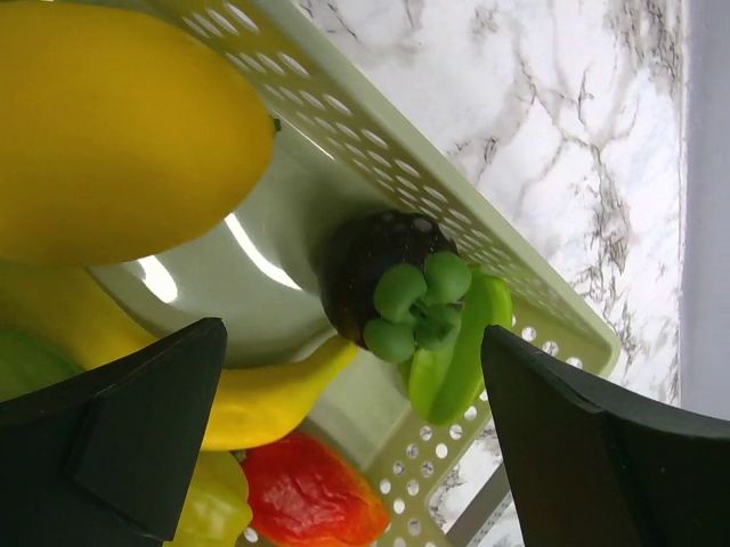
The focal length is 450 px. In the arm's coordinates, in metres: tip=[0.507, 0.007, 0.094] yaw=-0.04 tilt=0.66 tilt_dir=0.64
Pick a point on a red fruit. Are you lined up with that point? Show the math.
Red fruit: at (310, 500)
Spot straight below the gripper: (276, 261)
Offset right in the image ≈ -0.010 m, after correcting for the viewing angle (in raw pixels, the point is right of the landing spot)
Offset up in the image ≈ -0.108 m
Image right, in the arm's axes = (cos(yaw), sin(yaw)) = (cos(-0.04), sin(-0.04)) = (0.999, -0.040)
Image up, in the arm's axes = (-sin(yaw), cos(yaw)) = (0.040, 0.999)
Move = offset right × image right + offset up × image up = -0.010 × (0.999, -0.040) + (-0.108) × (0.040, 0.999) = (-0.014, -0.107) m
Target = tip + move = (0.507, 0.007) + (-0.014, -0.107) = (0.493, -0.100) m
Distance to move = √((-0.014)² + (-0.107)²) = 0.108 m
Lined up (within 0.02 m)? 0.108 ≥ 0.02, so no
